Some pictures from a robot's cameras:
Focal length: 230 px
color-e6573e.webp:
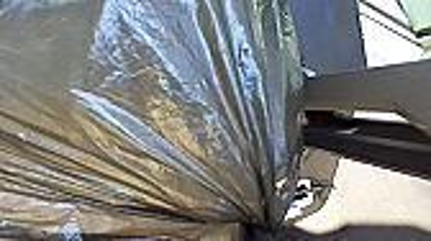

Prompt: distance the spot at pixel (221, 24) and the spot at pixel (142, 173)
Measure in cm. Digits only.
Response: 9.5

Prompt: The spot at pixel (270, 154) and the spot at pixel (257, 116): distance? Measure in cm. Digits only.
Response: 2.2

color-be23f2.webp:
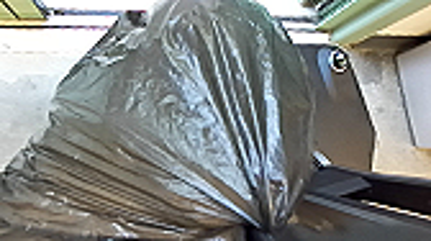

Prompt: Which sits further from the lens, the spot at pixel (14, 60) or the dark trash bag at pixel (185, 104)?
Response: spot at pixel (14, 60)

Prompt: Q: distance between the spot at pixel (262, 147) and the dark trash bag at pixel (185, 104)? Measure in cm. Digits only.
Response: 5.2

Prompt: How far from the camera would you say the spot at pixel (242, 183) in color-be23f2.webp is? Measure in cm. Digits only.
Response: 12.3

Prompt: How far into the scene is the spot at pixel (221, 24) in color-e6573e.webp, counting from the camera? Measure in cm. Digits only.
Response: 13.2

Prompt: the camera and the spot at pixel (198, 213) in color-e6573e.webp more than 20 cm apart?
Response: No.

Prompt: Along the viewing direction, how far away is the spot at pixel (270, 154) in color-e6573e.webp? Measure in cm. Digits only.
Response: 12.6

